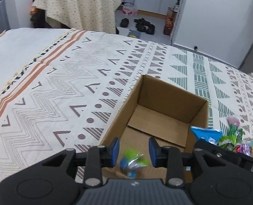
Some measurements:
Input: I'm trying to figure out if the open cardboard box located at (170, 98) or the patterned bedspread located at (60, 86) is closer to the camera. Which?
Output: open cardboard box
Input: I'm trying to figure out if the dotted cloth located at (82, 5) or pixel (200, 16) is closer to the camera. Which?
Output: dotted cloth located at (82, 5)
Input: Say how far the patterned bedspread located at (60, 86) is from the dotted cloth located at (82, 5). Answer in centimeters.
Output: 59.3
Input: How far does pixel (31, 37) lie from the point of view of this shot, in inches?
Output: 24.9
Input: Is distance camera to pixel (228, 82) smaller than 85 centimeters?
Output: yes
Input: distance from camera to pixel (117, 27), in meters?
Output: 1.774
